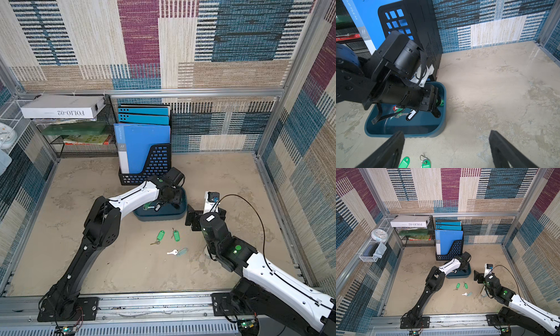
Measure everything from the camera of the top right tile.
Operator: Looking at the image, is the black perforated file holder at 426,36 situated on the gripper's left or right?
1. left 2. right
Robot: 1
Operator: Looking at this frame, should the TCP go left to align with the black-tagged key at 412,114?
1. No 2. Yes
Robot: 2
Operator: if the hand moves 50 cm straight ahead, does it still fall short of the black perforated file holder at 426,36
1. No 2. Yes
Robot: 1
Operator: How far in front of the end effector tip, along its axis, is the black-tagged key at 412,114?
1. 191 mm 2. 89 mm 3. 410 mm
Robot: 1
